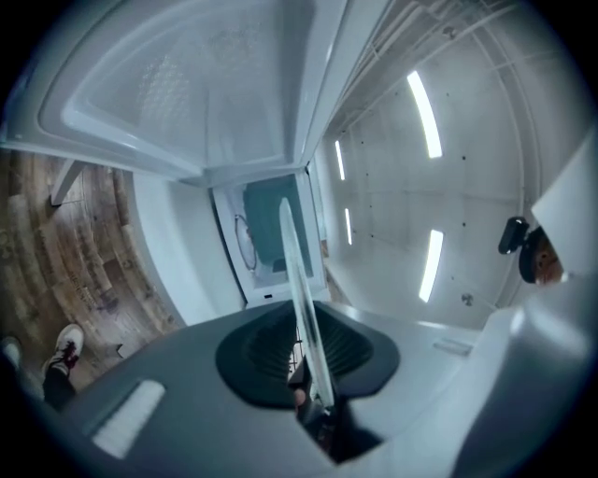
<question>Which is nearer in depth, point <255, 279> or point <419, 175>? Answer in JSON.</question>
<answer>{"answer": "point <255, 279>"}</answer>
<question>What is the depth value of point <336, 239>? Answer in meters. Answer in JSON.</question>
<answer>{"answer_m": 5.52}</answer>
<question>Which is farther from the spot the photo was taken from, point <348, 210> or point <308, 185>? Answer in JSON.</question>
<answer>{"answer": "point <348, 210>"}</answer>
<question>What's the camera depth reading for point <407, 206>? Answer in meters. Answer in JSON.</question>
<answer>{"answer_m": 2.71}</answer>
<question>Find the depth of point <402, 216>. Answer in meters. Answer in JSON.</question>
<answer>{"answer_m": 2.94}</answer>
<question>How far is point <308, 185> located from point <336, 239>? Answer in meters. Answer in JSON.</question>
<answer>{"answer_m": 5.42}</answer>
<question>Work out how far point <348, 210> is from point <255, 279>. Answer in meters. Answer in JSON.</question>
<answer>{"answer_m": 5.41}</answer>
